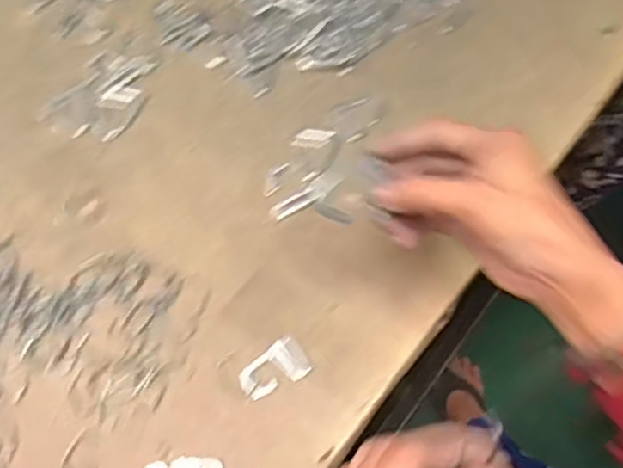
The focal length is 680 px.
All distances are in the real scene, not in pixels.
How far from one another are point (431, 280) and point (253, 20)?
0.28m

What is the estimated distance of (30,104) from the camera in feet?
1.86

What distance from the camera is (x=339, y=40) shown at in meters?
0.58

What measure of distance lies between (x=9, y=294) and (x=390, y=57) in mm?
348

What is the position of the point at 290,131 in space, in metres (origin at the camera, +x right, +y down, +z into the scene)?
(-0.017, -0.080, 0.541)

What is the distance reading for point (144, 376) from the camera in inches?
17.59

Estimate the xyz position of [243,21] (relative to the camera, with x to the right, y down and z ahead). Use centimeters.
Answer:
(-5.8, -18.0, 59.3)

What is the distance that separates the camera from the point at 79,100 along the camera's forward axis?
565 millimetres

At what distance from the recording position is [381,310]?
46.5cm

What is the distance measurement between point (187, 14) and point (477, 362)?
882 mm

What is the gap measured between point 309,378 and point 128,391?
0.385 ft

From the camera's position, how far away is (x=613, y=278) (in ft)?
1.10

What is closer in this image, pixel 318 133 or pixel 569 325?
pixel 569 325

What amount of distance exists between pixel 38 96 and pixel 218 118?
15.1 centimetres

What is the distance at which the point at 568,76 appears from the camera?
581mm

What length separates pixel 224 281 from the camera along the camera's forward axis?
1.582 ft

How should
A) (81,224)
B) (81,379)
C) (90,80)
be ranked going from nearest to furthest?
(81,379)
(81,224)
(90,80)

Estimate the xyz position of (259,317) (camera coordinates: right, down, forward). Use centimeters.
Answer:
(-3.6, 5.7, 47.1)

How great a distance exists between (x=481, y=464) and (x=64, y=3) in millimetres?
542

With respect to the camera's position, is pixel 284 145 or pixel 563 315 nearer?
pixel 563 315

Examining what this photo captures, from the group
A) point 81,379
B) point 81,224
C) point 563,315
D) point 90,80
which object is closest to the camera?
point 563,315

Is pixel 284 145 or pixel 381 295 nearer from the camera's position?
pixel 381 295

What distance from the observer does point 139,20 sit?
0.60 metres
